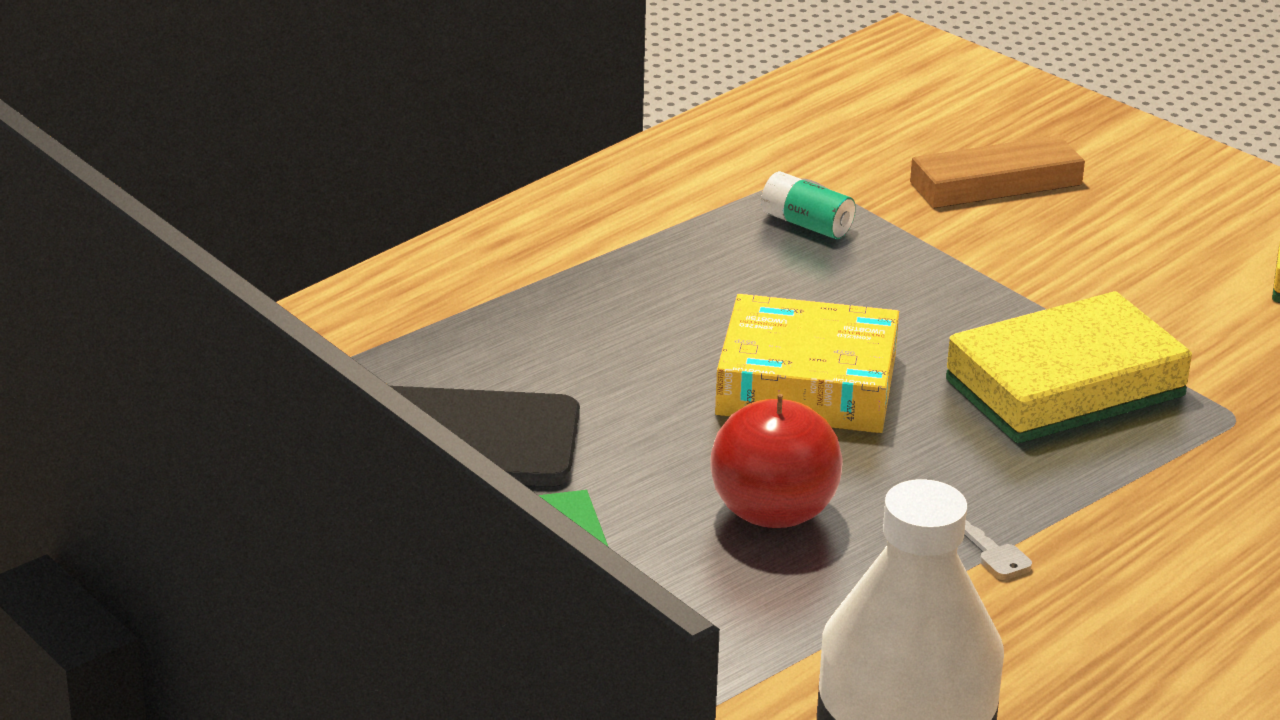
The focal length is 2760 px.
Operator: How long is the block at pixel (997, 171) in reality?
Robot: 0.1 m
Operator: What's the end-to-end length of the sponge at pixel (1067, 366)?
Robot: 0.1 m
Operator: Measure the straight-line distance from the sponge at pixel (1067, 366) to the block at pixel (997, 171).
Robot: 0.2 m
